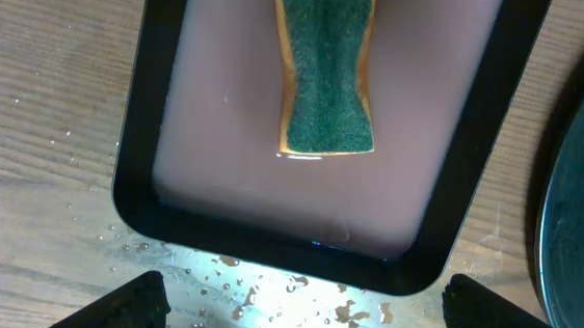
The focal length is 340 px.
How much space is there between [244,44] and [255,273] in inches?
5.90

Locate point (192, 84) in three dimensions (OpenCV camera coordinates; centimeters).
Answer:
(-5.9, -4.7, 20.4)

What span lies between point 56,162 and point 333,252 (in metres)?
0.185

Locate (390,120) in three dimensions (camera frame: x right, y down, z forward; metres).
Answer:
(0.061, -0.027, 0.209)

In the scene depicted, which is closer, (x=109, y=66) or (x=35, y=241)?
(x=109, y=66)

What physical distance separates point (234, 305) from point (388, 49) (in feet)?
0.654

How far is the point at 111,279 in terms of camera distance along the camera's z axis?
234mm

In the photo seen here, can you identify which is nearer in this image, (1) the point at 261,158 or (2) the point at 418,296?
(1) the point at 261,158

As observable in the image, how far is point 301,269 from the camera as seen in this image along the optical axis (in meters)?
0.194

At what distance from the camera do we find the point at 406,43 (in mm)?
200

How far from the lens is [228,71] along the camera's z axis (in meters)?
0.202

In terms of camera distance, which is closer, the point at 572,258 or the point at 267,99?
the point at 267,99

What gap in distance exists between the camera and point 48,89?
0.681 feet

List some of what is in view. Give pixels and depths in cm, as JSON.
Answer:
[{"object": "green sponge", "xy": [325, 78], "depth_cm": 17.9}]

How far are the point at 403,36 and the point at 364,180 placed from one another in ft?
0.295

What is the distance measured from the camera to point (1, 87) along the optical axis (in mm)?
207

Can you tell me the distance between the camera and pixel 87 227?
8.89 inches

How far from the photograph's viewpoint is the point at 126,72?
20.7 centimetres
